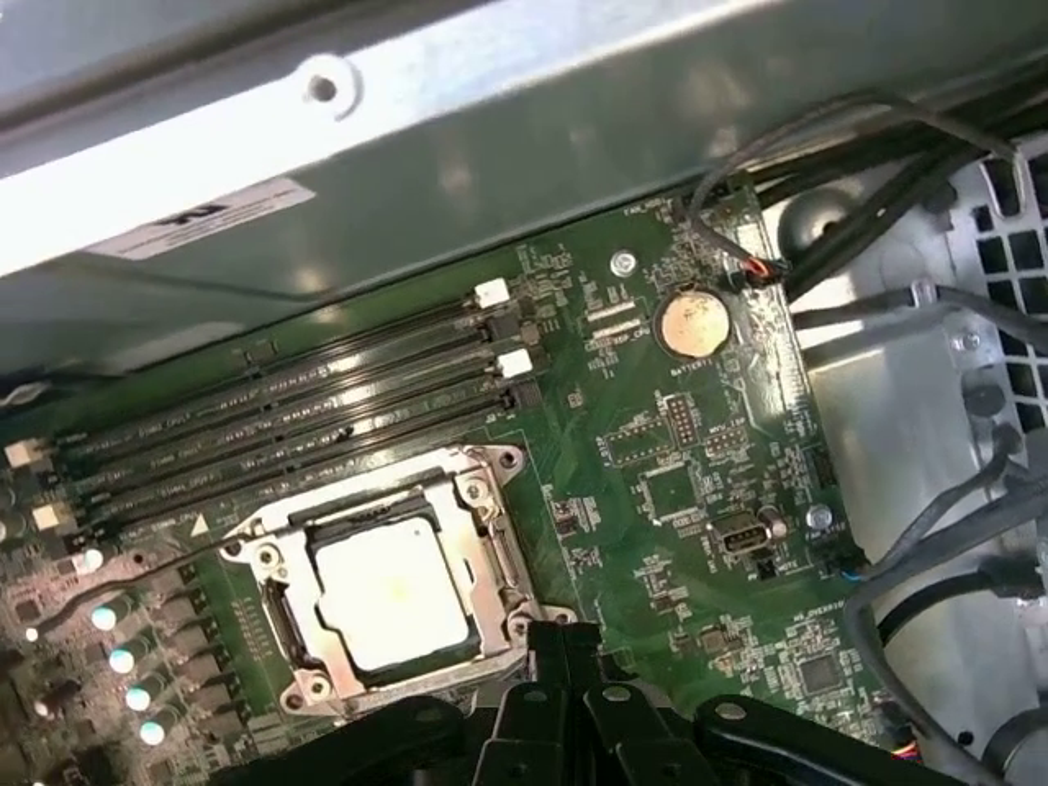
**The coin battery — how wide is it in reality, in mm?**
21 mm

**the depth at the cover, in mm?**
202 mm from the camera.

